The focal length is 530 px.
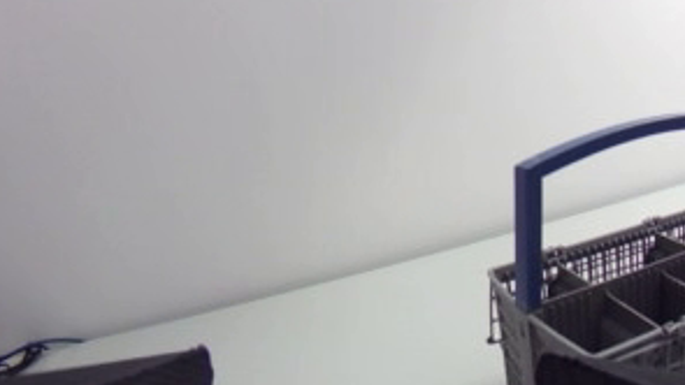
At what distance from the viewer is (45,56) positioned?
66.7 centimetres

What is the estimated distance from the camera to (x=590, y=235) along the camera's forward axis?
2.302 feet

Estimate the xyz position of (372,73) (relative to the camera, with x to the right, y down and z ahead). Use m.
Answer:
(0.042, -0.171, 0.737)

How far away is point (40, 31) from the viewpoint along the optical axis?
65.9cm

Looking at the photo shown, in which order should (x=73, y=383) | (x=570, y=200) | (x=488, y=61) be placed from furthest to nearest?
(x=570, y=200), (x=488, y=61), (x=73, y=383)

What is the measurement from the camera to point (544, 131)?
0.788m

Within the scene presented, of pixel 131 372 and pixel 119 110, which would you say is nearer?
pixel 131 372

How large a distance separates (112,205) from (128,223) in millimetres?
37

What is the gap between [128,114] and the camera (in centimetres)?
70.0

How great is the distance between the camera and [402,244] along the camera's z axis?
788 millimetres

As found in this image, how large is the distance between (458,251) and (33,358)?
683 mm

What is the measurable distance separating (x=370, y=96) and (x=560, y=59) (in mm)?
317

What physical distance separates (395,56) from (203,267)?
41.5cm

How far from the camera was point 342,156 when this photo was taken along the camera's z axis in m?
0.752

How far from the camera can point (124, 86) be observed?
69.3 centimetres

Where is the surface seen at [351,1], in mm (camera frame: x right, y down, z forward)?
(11, -273, 715)

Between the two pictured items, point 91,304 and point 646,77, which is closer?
point 91,304

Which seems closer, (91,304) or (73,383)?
(73,383)

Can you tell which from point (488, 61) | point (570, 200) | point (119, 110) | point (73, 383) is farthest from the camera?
point (570, 200)

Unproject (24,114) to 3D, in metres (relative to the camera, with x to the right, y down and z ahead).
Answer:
(-0.473, -0.123, 0.676)

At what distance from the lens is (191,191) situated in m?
0.731

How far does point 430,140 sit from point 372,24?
19.0 centimetres

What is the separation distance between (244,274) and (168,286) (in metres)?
0.119
